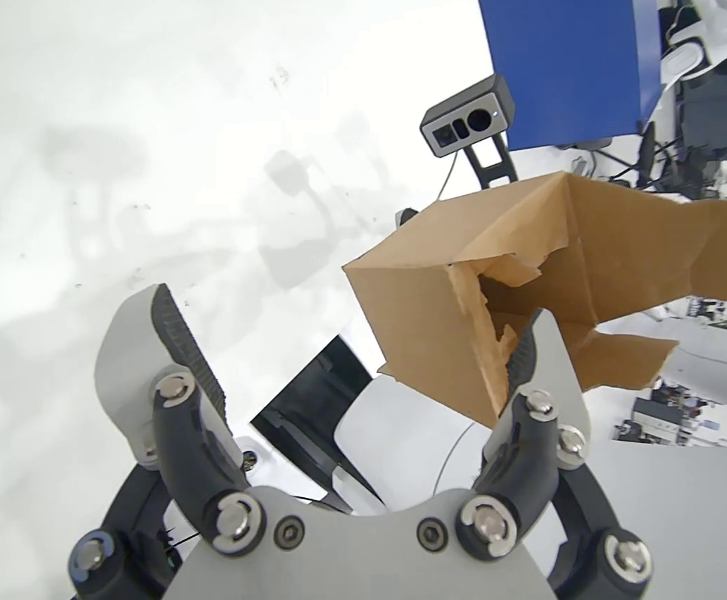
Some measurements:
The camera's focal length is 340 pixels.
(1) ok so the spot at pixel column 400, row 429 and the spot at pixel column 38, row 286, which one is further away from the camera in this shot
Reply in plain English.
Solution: The spot at pixel column 400, row 429, I'd say.
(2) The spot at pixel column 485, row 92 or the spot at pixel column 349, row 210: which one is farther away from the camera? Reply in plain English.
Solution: The spot at pixel column 349, row 210 is farther.
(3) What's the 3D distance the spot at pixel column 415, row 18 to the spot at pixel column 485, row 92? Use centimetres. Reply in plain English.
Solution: Approximately 33.2 cm.
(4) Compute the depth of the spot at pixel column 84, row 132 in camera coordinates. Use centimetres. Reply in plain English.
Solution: Maybe 24.1 cm.
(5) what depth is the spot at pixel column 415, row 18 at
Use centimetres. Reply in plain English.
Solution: Approximately 43.9 cm.
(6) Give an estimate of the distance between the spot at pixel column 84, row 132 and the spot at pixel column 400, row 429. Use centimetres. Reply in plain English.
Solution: 44.6 cm or so.
